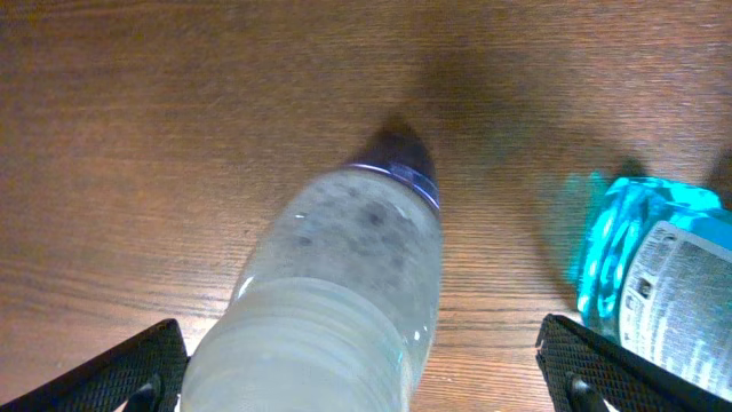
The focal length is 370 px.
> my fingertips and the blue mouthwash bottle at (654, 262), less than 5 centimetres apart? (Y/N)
N
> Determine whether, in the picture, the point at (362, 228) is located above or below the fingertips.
above
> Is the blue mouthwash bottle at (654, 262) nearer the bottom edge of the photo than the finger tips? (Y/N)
N
